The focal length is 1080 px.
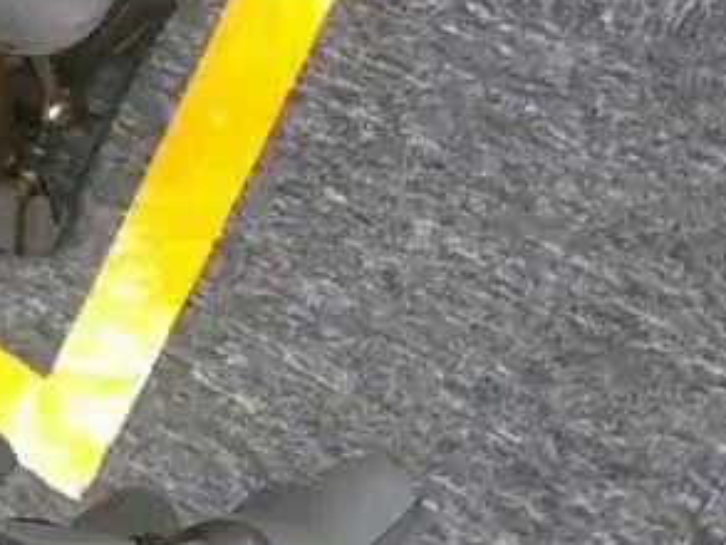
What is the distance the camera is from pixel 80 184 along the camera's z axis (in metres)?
0.70

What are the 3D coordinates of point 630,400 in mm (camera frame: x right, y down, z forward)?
(144, 71, 650)

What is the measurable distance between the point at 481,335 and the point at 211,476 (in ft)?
0.63

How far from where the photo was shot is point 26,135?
0.66m

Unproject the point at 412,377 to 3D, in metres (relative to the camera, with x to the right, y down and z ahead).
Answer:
(0.026, 0.063, 0.669)

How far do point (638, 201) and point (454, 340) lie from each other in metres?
0.13

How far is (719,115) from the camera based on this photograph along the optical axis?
0.64 meters

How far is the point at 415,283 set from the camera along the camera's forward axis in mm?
667

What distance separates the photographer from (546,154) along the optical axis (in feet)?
2.14

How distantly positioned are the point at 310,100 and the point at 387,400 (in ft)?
0.62

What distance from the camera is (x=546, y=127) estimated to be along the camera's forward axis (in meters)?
0.65

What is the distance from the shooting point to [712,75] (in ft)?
2.09

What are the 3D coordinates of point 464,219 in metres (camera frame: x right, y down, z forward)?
(0.056, -0.032, 0.661)

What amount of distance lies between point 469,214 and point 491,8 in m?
0.12

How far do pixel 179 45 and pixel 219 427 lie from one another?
248 mm

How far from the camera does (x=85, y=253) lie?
700 mm

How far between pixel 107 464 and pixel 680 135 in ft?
1.32

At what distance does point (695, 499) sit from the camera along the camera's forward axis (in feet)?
2.12
